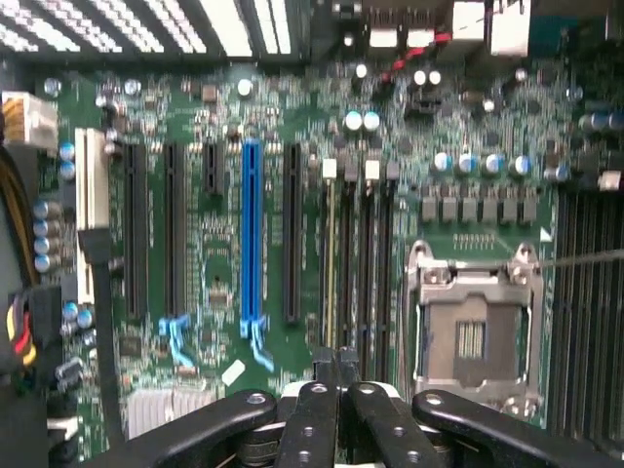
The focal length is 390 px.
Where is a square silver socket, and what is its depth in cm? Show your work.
Pixel: (470, 328)
Endpoints: (409, 328), (541, 330)
Size in the image = √((541 - 409)² + (330 - 328)²) = 132 px
True size ≈ 7.0 cm
Depth = focal length × true size / size in the image = 390 × 7.0 / 132 = 20.7 cm
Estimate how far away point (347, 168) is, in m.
0.182
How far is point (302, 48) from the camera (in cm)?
18.1
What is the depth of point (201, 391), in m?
0.202
